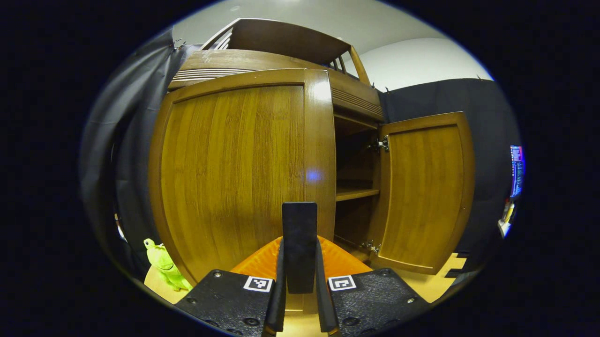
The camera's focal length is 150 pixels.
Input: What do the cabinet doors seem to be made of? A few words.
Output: Brown, grained wood
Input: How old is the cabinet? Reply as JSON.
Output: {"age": null, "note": "can't tell from the photo"}
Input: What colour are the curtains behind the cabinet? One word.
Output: Black
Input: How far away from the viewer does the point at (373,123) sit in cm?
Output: ~37.2 cm.
